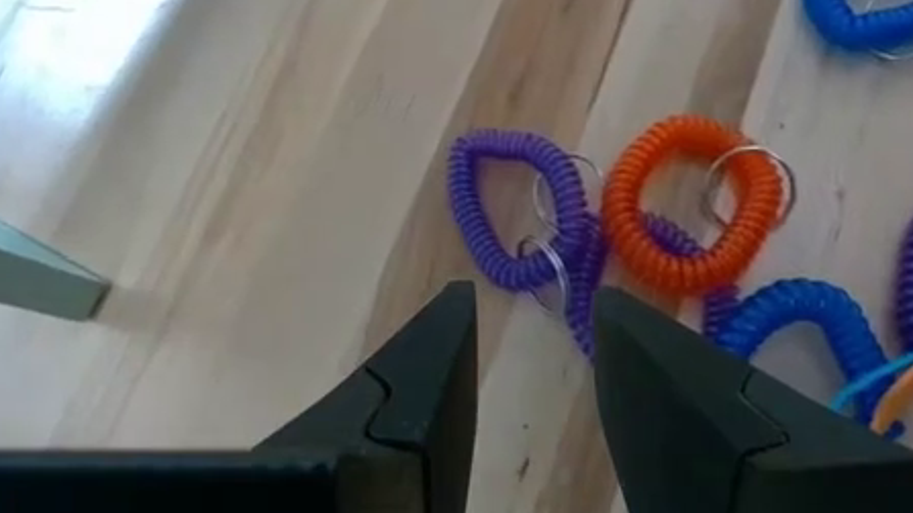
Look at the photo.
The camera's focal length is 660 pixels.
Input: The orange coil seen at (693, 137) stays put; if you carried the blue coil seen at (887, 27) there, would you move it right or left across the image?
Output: left
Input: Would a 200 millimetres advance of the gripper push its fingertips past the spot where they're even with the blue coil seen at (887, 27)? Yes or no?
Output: yes
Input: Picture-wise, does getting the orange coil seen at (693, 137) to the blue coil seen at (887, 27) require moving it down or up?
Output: up
